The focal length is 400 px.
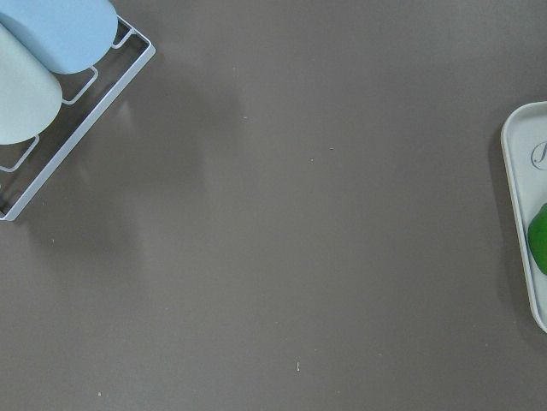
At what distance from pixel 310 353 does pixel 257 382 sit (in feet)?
0.182

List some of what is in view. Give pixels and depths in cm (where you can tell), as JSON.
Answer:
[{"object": "lime", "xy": [540, 241]}, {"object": "table", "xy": [299, 256], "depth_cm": 37.7}, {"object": "mug rack", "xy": [85, 128], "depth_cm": 39.3}, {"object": "tray", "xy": [512, 189], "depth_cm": 36.3}]

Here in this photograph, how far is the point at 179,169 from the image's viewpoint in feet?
1.280

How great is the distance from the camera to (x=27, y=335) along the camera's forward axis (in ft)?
1.246

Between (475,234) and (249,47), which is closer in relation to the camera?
(475,234)

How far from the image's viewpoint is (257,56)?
1.307 ft

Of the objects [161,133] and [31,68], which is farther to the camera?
[161,133]

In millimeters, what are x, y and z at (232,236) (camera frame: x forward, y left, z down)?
(381, 39, 28)

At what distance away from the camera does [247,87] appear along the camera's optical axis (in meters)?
0.396

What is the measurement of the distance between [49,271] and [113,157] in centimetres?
12.6

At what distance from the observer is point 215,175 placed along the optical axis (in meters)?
0.388

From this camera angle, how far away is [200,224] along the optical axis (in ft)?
1.259

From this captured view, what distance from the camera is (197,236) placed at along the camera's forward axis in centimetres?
38.3

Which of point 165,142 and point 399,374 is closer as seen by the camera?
point 399,374

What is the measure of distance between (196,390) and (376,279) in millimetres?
197

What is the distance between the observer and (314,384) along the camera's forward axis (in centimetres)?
36.4

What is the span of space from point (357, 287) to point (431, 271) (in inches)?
2.75

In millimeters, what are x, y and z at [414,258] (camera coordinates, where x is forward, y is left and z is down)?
(372, -132, 47)
